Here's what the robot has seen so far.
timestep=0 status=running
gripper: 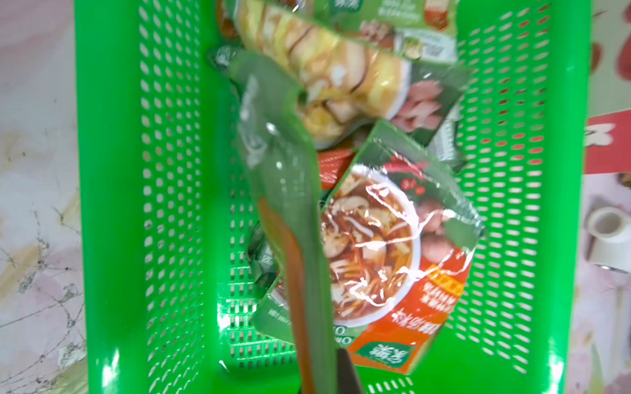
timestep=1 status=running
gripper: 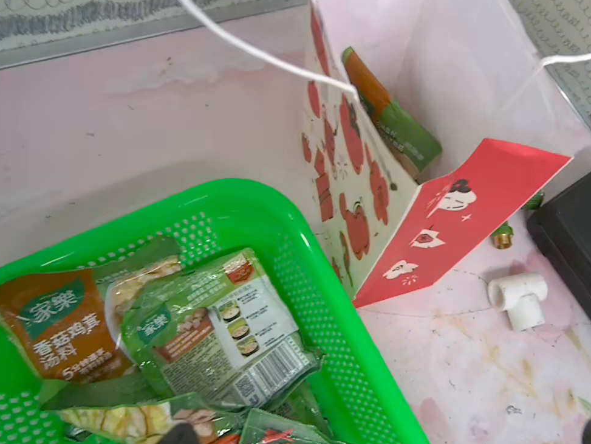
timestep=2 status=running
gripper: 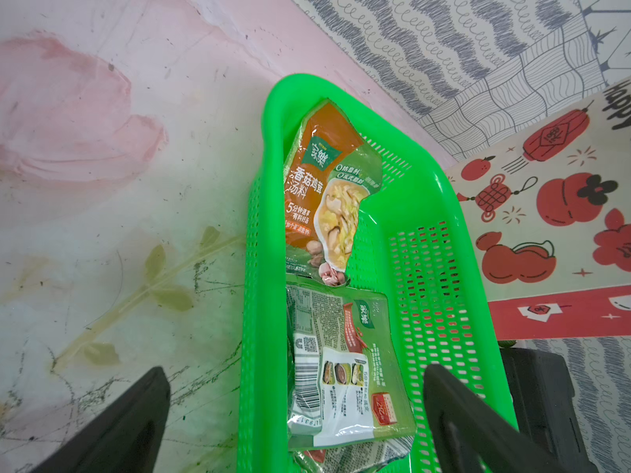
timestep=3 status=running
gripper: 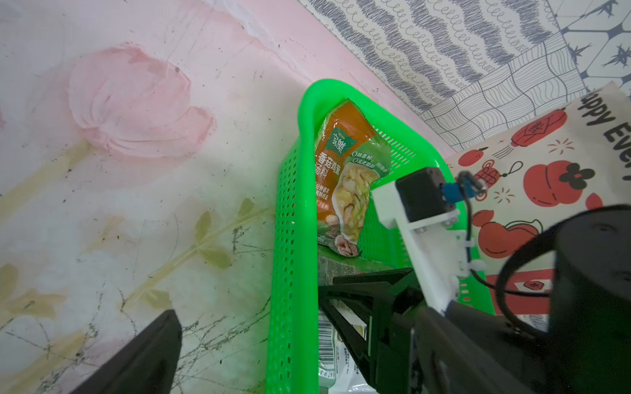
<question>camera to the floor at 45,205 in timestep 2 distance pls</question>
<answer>15.1 cm</answer>
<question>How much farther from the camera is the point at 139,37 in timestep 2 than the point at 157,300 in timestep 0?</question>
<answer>8.1 cm</answer>
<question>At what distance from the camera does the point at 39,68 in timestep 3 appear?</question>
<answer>16.1 cm</answer>
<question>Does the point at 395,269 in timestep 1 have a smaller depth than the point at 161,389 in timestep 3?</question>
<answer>No</answer>
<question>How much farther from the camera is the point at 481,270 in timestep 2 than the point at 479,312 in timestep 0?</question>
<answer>9.5 cm</answer>
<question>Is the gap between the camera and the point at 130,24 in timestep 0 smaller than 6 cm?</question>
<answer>No</answer>
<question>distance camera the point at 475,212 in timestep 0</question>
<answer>15.5 cm</answer>
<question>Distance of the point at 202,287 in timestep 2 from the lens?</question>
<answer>20.1 cm</answer>
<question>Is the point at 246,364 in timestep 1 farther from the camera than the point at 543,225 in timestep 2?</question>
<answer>Yes</answer>
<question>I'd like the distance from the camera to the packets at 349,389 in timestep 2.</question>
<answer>24.1 cm</answer>
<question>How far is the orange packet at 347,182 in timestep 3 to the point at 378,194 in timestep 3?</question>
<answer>10.7 cm</answer>
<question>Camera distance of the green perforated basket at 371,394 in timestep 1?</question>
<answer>33.6 cm</answer>
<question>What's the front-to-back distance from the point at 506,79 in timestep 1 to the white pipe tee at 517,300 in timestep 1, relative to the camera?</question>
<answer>14.6 cm</answer>
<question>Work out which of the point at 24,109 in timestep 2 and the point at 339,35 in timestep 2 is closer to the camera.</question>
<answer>The point at 24,109 in timestep 2</answer>
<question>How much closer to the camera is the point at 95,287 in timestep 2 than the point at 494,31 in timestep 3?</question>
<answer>31.9 cm</answer>
